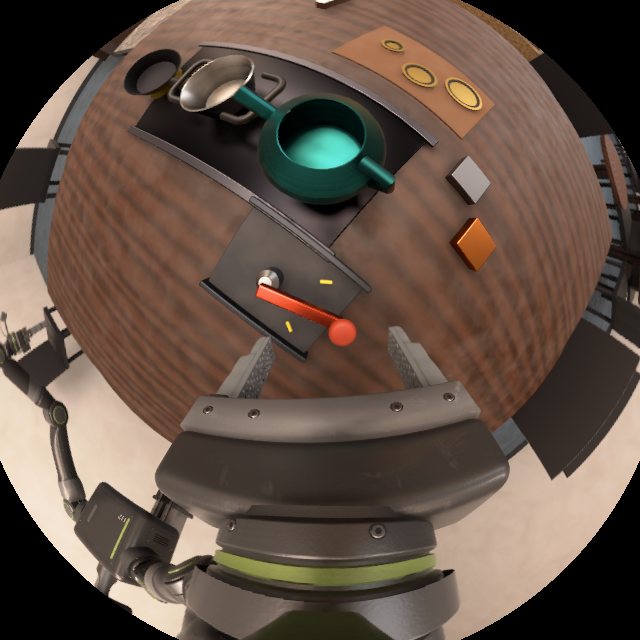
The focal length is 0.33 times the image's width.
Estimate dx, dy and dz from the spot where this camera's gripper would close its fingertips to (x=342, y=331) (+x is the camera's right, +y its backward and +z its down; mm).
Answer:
(11, -13, -9)

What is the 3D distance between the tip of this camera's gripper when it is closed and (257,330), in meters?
0.123

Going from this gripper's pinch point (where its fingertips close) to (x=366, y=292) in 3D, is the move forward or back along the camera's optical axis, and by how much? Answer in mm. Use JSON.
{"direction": "forward", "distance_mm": 66}

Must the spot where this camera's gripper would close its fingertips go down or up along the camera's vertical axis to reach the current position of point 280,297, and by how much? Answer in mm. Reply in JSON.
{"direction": "up", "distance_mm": 38}

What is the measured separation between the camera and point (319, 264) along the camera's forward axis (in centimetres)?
23.0

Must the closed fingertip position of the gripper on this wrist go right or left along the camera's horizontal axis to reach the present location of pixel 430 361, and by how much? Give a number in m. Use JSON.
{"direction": "right", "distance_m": 0.054}

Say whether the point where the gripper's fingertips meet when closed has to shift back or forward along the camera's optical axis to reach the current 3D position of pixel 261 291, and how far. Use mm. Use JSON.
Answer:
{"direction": "forward", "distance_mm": 20}

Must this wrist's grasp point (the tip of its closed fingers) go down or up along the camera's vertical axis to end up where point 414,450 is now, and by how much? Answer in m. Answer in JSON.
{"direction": "down", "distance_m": 0.018}

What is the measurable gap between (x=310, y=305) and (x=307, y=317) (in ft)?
0.037

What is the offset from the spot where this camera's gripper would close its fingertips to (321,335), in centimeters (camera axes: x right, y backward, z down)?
(-0.6, -11.0, 0.2)

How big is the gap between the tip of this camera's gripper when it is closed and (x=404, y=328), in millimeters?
146

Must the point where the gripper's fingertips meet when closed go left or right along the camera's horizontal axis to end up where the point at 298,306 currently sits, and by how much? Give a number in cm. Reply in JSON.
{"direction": "left", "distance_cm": 2.7}

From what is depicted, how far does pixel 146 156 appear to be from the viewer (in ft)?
0.573

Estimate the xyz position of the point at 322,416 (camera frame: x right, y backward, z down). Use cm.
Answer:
(0.1, -6.5, 3.2)

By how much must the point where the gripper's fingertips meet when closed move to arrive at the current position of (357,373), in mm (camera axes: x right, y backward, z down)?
(46, -131, 59)

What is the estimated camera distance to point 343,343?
180 millimetres

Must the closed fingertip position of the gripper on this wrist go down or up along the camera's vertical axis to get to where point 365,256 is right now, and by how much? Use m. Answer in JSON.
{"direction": "up", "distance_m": 0.092}

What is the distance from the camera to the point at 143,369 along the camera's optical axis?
0.326m

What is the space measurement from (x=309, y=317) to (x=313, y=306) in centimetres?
1.1

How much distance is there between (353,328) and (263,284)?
0.089m
